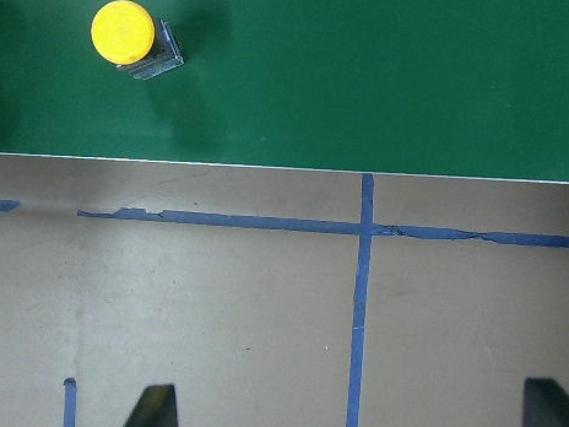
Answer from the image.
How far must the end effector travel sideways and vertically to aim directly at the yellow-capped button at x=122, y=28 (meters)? 0.125m left and 0.139m up should do it.
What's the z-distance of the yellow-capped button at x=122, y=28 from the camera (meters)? Close to 0.351m.
